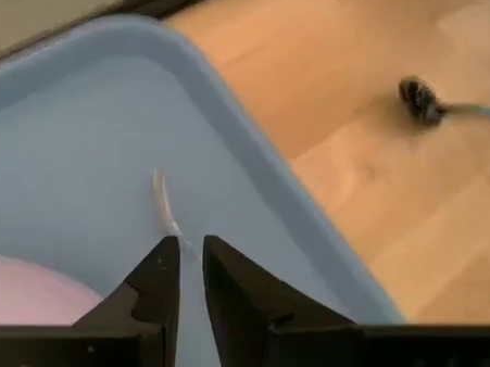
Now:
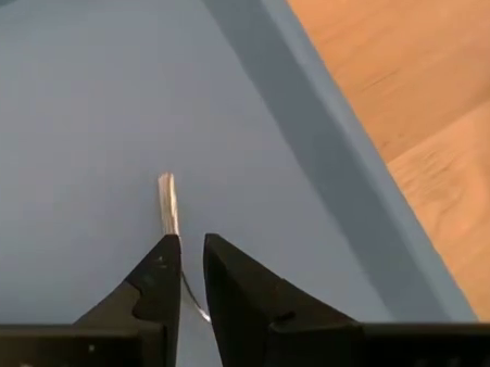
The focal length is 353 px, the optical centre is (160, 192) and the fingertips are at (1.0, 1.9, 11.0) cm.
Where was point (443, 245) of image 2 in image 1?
[333, 211]
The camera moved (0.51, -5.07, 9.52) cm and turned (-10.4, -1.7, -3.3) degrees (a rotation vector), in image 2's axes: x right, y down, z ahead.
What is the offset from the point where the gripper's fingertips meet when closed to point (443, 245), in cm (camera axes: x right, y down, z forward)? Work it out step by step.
Same point in image 1: (333, 211)
Lens distortion: small
With the camera's turn undone = (333, 211) rotated by (10.4, 1.7, 3.3) degrees = (347, 157)
Parallax in x = 347 - 443 = -96 px
Pixels from centre = 347 - 160 = 187 px
Depth = (focal length * move right - pixels from centre * move ahead) / parallax = (353 * 0.51 - 187 * 9.52) / (-96) = (180.03 - 1780.24) / (-96) = -1600.21 / (-96) = 16.7 cm
Right of the camera ~ 13.6 cm
Down from the camera ~ 2.6 cm
From the fingertips = (right, down, depth) - fingertips = (13.6, 2.6, 16.7) - (1.0, 1.9, 11.0) = (12.6, 0.7, 5.7) cm
Between the fingers? no
